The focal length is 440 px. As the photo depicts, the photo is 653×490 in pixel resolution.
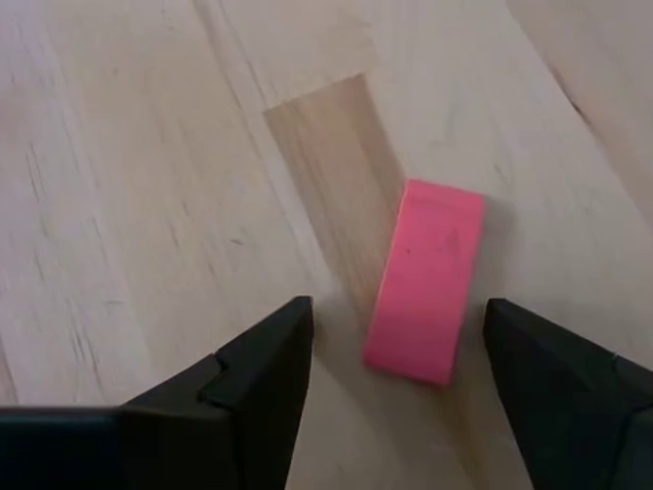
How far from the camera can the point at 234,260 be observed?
0.113 metres

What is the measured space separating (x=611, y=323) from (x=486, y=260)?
3.4cm

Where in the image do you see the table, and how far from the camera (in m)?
(125, 204), 0.119 m

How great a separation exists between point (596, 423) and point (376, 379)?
2.01 inches

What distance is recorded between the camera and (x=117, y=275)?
114 millimetres

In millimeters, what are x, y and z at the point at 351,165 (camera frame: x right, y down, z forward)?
(7, -21, 117)

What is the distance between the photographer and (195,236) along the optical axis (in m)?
0.115

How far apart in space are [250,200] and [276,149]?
1.6 centimetres

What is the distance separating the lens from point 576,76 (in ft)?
0.394

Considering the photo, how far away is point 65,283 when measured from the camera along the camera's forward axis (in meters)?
0.114

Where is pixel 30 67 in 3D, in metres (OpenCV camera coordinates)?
(-0.084, -0.050, 0.131)

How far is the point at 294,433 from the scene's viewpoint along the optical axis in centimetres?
8.8

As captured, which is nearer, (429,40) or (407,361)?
(407,361)

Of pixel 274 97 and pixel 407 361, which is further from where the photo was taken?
pixel 274 97

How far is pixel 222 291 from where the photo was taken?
111 millimetres

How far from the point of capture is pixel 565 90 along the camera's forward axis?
0.119 meters

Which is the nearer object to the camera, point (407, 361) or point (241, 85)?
point (407, 361)

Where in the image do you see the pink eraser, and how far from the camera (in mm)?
[425, 281], 104 mm

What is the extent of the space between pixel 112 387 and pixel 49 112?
0.254 feet
